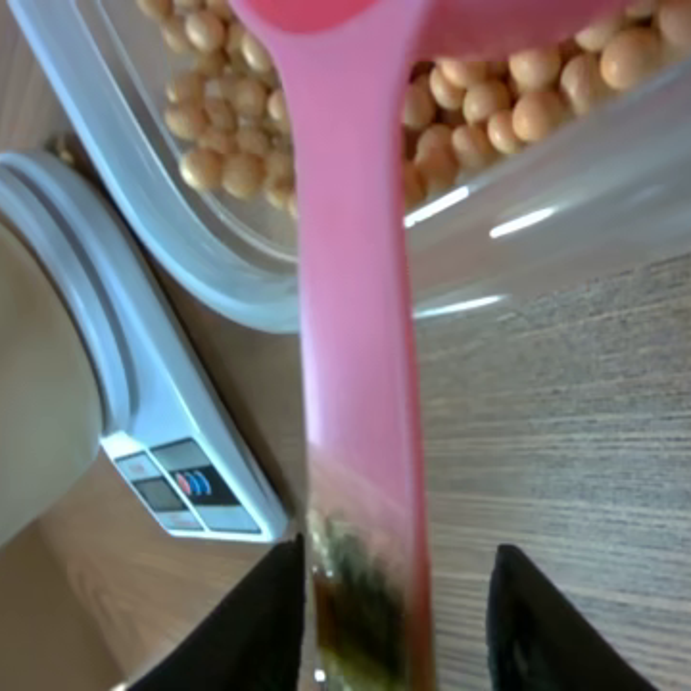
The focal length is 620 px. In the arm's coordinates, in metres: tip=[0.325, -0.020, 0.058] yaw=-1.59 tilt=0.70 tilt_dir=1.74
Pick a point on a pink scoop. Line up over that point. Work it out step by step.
Pink scoop: at (348, 45)
Going straight down, the gripper lands at: (602, 372)
Offset right in the image ≈ -0.004 m
Offset up in the image ≈ 0.073 m
Image right, in the arm's axes = (cos(yaw), sin(yaw)) = (cos(-1.59), sin(-1.59)) = (-0.019, -1.000)
Image up, in the arm's axes = (-sin(yaw), cos(yaw)) = (1.000, -0.019)
Move = offset right × image right + offset up × image up = -0.004 × (-0.019, -1.000) + 0.073 × (1.000, -0.019) = (0.073, 0.003) m
New position = tip + move = (0.325, -0.020) + (0.073, 0.003) = (0.398, -0.017) m
Distance to move = √(0.073² + 0.003²) = 0.073 m
Lined up before moving (within 0.02 m)? 0.073 ≥ 0.02, so no
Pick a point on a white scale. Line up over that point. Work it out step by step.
White scale: at (171, 442)
Going straight down, the gripper lands at: (602, 372)
Offset right in the image ≈ -0.189 m
Offset up in the image ≈ -0.116 m
Image right, in the arm's axes = (cos(yaw), sin(yaw)) = (cos(-1.59), sin(-1.59)) = (-0.019, -1.000)
Image up, in the arm's axes = (-sin(yaw), cos(yaw)) = (1.000, -0.019)
Move = offset right × image right + offset up × image up = -0.189 × (-0.019, -1.000) + (-0.116) × (1.000, -0.019) = (-0.112, 0.191) m
New position = tip + move = (0.325, -0.020) + (-0.112, 0.191) = (0.213, 0.171) m
Distance to move = √((-0.112)² + 0.191²) = 0.221 m
Lined up before moving (within 0.02 m)? 0.221 ≥ 0.02, so no
